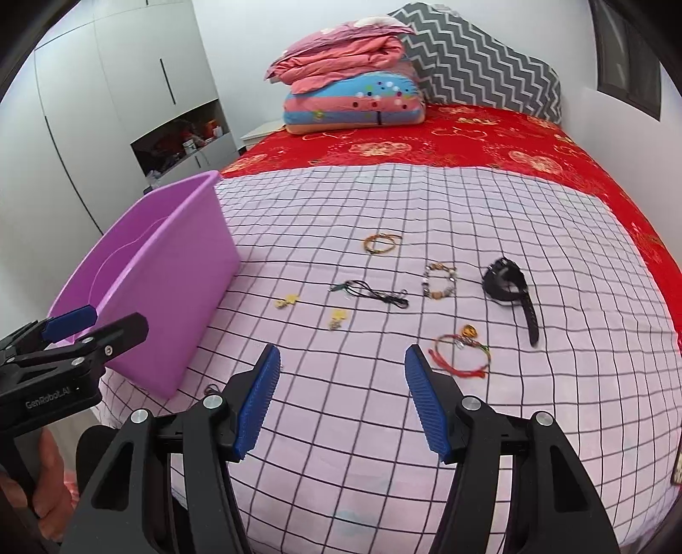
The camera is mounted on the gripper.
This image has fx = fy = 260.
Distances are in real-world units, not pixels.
Q1. What distance is there between the spot at pixel (255,234) and the spot at pixel (304,330)? A rough figure will do.
A1. 282 millimeters

Q2. Guess how far the spot at pixel (489,337) is from the lens. A rough figure will do.
A2. 303 millimeters

Q3. depth of the spot at pixel (304,330)
A rough figure will do.
A3. 368 millimeters

